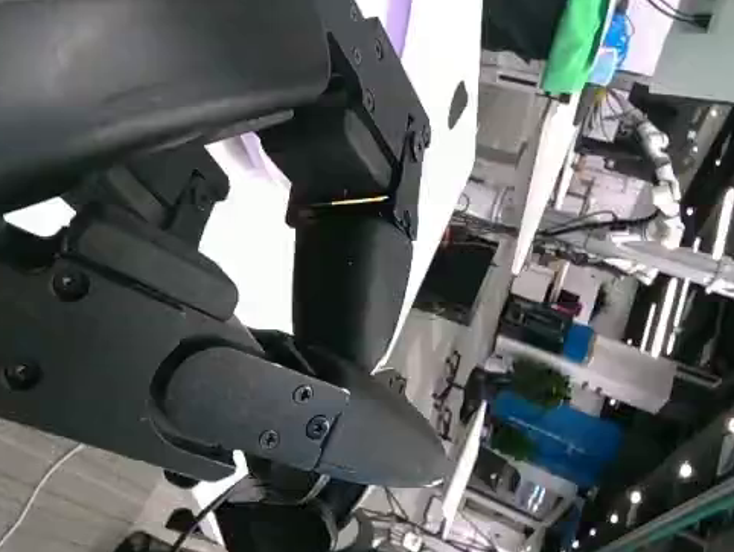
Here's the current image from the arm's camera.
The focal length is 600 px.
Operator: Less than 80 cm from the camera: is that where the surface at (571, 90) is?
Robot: nope
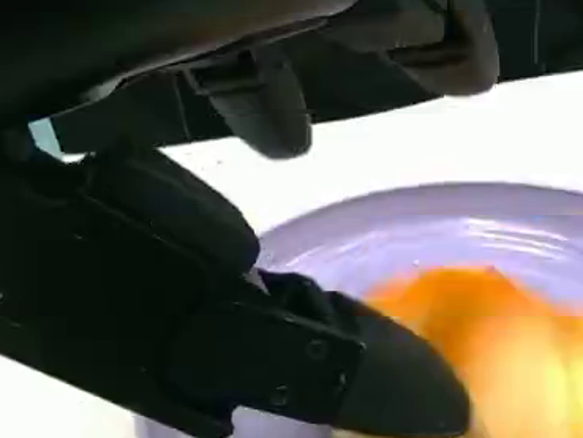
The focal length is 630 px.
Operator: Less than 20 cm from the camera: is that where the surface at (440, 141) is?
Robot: nope
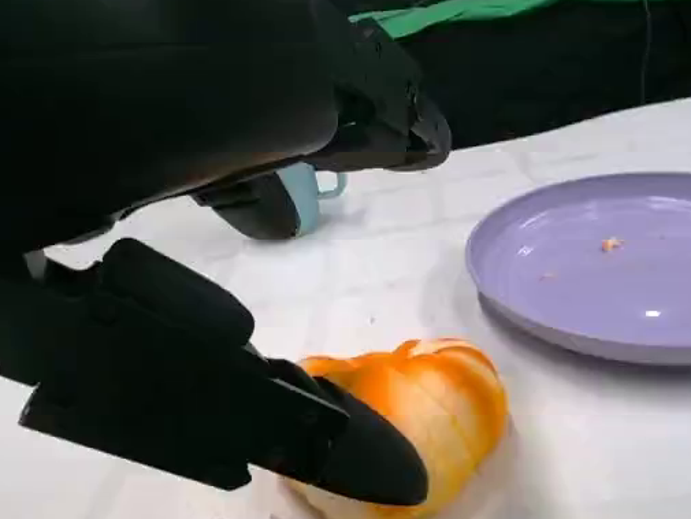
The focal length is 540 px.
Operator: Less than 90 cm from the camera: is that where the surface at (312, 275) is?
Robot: yep
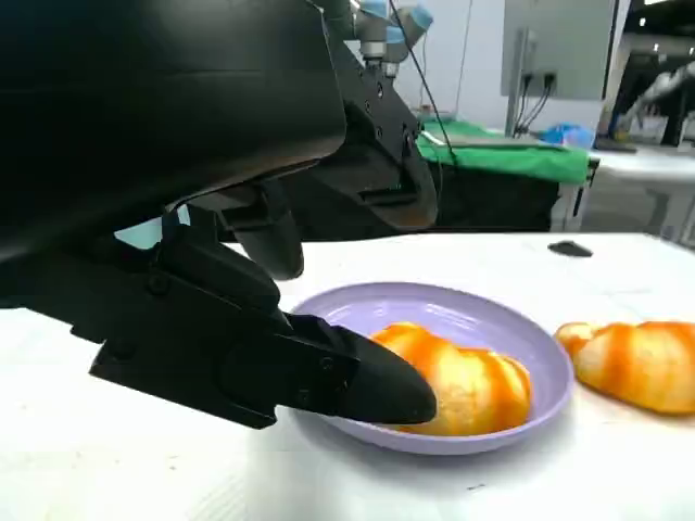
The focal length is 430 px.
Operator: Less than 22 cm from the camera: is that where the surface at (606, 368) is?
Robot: nope
